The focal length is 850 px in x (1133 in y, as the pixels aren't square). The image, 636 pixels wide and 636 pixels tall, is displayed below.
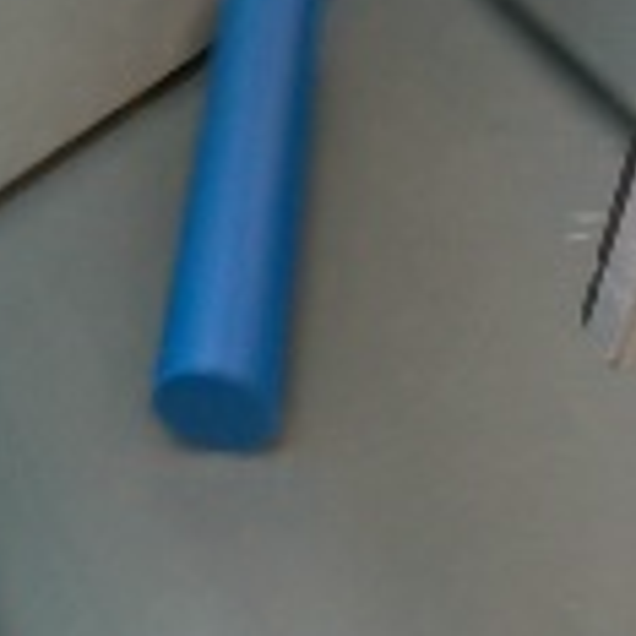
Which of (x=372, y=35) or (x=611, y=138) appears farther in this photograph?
(x=372, y=35)

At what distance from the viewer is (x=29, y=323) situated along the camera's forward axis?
1.034ft

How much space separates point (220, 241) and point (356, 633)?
0.101 m

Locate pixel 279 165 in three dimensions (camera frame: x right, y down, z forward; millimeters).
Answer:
(-13, -40, 299)

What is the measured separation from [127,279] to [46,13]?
0.284 feet

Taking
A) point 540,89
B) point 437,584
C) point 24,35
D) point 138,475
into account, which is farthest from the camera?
point 540,89

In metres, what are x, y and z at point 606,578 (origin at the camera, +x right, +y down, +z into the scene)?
(0.090, 0.061, 0.264)

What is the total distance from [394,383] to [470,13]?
151 millimetres

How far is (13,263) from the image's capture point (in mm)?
327

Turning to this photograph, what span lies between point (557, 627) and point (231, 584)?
3.96 inches

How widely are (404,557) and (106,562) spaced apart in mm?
94

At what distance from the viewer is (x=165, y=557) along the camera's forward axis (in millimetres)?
274

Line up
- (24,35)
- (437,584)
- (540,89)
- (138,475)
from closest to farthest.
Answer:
1. (437,584)
2. (138,475)
3. (24,35)
4. (540,89)

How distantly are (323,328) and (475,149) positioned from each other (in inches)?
3.53

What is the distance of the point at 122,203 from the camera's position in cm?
33.8

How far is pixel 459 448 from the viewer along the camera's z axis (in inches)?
11.25

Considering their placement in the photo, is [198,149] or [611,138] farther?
[611,138]

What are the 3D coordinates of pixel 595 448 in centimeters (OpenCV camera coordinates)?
(9.3, 3.3, 28.3)

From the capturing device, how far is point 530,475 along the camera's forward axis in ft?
0.920

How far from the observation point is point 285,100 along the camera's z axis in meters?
0.312

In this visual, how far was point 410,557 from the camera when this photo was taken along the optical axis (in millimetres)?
270

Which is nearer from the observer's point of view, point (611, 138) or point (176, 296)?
point (176, 296)

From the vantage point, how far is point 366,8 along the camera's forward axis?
38.2cm
